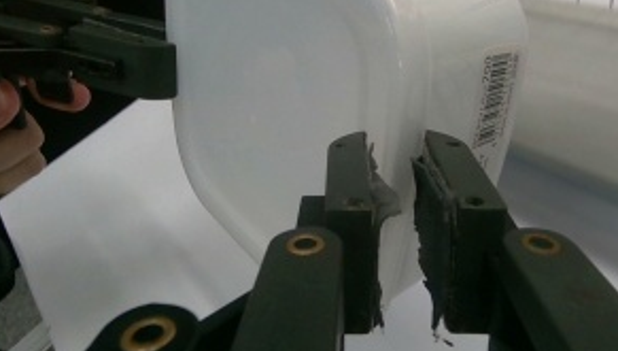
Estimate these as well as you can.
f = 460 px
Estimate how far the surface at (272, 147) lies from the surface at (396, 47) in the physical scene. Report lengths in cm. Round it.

That's roughly 8cm.

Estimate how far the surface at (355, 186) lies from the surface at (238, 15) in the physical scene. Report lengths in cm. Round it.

That's roughly 11cm.

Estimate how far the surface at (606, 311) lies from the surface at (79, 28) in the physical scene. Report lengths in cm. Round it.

That's roughly 20cm.

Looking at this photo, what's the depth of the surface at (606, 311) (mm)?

Looks like 54mm.

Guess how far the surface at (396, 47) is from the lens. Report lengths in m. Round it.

Approximately 0.10m.

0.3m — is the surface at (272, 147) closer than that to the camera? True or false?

true

